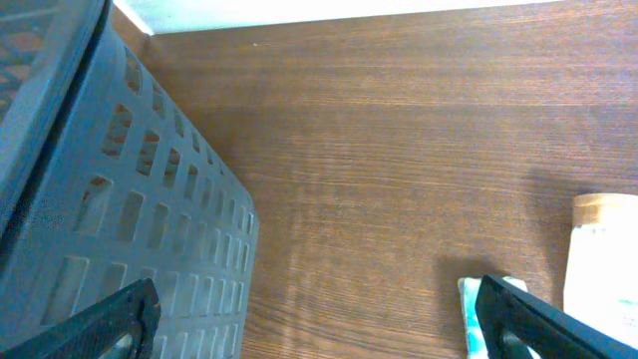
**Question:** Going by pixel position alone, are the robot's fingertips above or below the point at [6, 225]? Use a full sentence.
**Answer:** In the photo, the robot's fingertips are below the point at [6, 225].

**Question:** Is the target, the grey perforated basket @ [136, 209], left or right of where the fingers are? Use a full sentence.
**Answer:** The lateral correction needed for the grey perforated basket @ [136, 209] is to the left.

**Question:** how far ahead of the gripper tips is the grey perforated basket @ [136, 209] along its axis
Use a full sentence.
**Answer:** Projected onto the approach axis, the distance from the fingertips to the grey perforated basket @ [136, 209] comes to 6.9 cm.

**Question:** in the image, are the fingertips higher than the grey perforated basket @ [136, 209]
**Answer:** No.

